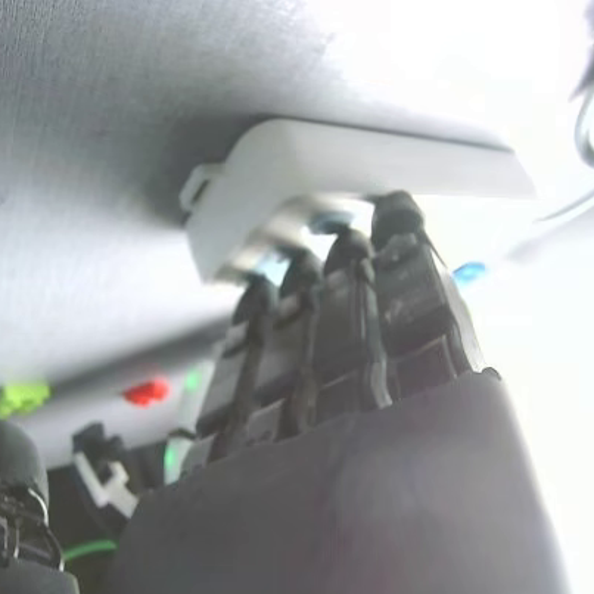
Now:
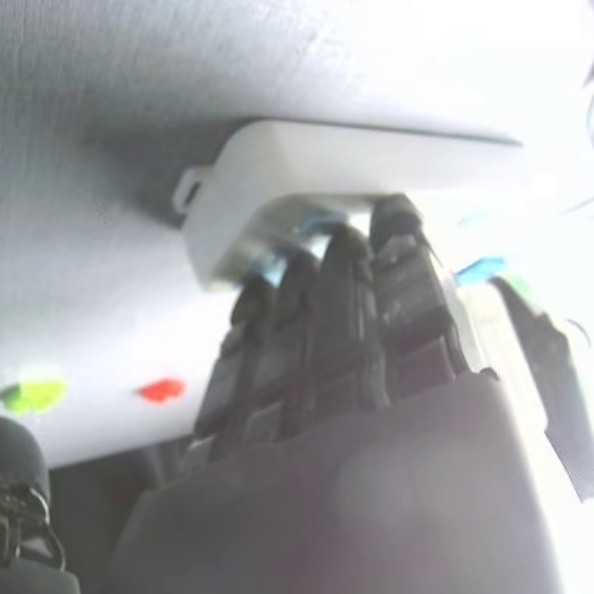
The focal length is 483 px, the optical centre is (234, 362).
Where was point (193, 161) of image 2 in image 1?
[204, 158]
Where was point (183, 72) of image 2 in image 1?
[204, 66]
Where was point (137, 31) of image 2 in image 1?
[165, 21]
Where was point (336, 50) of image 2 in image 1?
[353, 51]
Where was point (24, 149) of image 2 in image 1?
[37, 139]
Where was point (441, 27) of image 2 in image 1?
[452, 32]
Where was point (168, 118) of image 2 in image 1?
[184, 112]
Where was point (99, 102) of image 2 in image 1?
[118, 93]
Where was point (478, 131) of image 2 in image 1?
[474, 137]
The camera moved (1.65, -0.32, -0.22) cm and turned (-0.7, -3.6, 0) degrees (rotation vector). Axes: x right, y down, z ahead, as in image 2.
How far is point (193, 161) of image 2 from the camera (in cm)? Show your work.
Match in image 1: (204, 158)
Lens distortion: small
Without the rotation = (204, 158) rotated by (0.7, 3.6, 0) degrees = (234, 151)
Parallax in x = 234 - 193 = 41 px
Pixels from centre = 234 - 234 = 0 px
Depth = (focal length * move right - pixels from centre * move ahead) / parallax = (483 * 1.65 - 0 * (-0.22)) / 41 = (796.95 - 0) / 41 = 796.95 / 41 = 19.4 cm
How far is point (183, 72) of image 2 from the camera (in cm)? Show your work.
Match in image 1: (204, 66)
Lens distortion: small
Without the rotation = (204, 66) rotated by (0.7, 3.6, 0) degrees = (234, 58)
Parallax in x = 234 - 183 = 51 px
Pixels from centre = 234 - 234 = 0 px
Depth = (focal length * move right - pixels from centre * move ahead) / parallax = (483 * 1.65 - 0 * (-0.22)) / 51 = (796.95 - 0) / 51 = 796.95 / 51 = 15.6 cm
